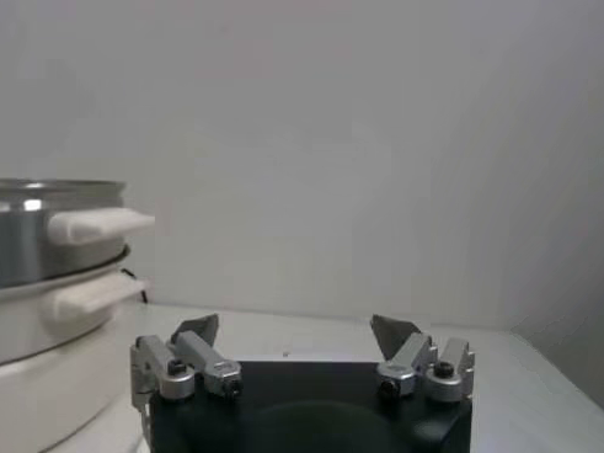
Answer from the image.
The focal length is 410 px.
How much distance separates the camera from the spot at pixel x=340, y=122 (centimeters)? The camera is 61.8 centimeters from the spot at pixel x=340, y=122.
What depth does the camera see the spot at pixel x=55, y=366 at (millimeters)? Estimated at 294 millimeters.
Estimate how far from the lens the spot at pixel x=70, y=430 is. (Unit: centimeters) Close to 31.0 centimeters.
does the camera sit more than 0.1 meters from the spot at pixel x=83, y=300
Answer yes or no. yes
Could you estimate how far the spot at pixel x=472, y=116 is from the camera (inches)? Its depth is about 23.5 inches.
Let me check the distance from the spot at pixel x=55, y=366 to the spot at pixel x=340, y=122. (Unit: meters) Looks like 0.481 meters.
